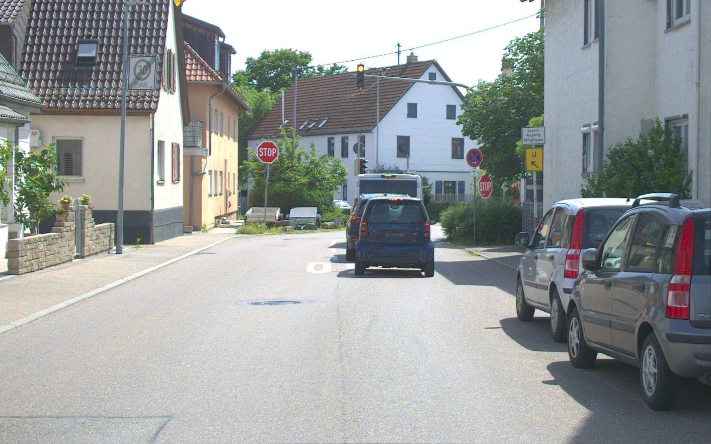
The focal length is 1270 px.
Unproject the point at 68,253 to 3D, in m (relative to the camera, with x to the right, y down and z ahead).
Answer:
(-5.63, 0.70, 25.09)

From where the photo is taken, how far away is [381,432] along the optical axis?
8.23m

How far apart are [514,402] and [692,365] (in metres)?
1.42

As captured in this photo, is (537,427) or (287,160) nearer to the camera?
(537,427)

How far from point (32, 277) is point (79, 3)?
19802 mm

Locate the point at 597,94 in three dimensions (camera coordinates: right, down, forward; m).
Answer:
(5.35, -2.67, 27.71)

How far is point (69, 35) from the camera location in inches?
1516

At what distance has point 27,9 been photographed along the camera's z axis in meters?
37.4

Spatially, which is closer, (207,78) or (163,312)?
(163,312)

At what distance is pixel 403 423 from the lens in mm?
8501

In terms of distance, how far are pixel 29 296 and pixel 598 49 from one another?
14.5 m

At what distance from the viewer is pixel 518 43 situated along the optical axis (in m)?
42.1

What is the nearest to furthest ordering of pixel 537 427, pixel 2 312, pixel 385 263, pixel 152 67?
1. pixel 537 427
2. pixel 2 312
3. pixel 385 263
4. pixel 152 67

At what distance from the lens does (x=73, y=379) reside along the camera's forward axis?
10.6 meters

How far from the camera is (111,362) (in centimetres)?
1164

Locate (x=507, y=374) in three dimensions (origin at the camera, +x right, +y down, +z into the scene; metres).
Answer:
(1.33, 1.35, 10.94)

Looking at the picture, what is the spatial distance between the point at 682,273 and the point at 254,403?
3224mm

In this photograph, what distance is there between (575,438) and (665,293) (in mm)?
1571

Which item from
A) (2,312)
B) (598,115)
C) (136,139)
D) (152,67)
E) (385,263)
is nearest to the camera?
(2,312)

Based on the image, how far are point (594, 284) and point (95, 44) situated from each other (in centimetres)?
2931

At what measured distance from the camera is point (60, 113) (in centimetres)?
3670

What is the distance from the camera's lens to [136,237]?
37055mm

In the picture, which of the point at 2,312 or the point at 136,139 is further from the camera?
the point at 136,139
